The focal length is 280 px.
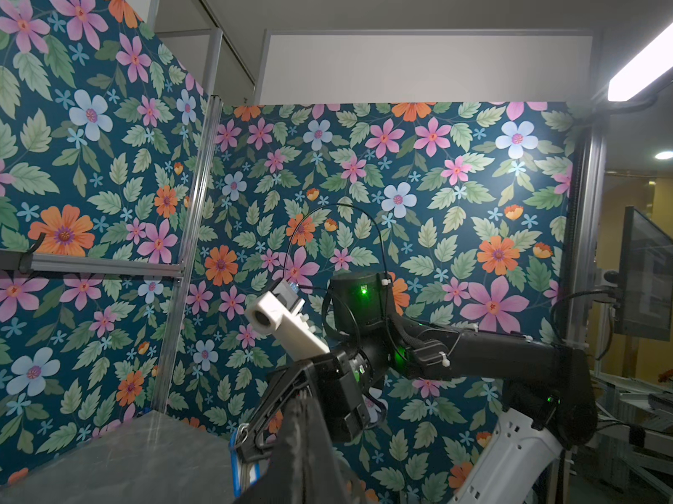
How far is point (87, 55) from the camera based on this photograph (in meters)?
0.520

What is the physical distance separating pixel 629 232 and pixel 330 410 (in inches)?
24.01

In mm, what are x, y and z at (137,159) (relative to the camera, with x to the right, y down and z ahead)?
(-507, -220, 666)

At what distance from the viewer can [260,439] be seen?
8.71 inches

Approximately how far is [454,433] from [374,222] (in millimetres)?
521

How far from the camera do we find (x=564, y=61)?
33.94 inches

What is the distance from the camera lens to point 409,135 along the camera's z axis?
2.617 ft

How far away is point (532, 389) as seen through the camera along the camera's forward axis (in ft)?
1.467

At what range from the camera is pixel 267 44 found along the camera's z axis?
3.250 feet

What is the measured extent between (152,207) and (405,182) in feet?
2.288

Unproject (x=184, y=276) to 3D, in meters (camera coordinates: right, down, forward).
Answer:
(-0.493, 0.075, 0.859)

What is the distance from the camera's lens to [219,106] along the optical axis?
0.914 meters

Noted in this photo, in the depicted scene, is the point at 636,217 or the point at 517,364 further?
the point at 636,217

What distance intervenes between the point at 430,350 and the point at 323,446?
0.948 ft

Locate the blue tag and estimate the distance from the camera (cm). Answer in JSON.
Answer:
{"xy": [237, 463], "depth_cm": 20.7}

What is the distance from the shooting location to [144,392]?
0.779m

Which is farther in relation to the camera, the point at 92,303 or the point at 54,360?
the point at 92,303

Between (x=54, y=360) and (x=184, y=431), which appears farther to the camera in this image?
(x=184, y=431)
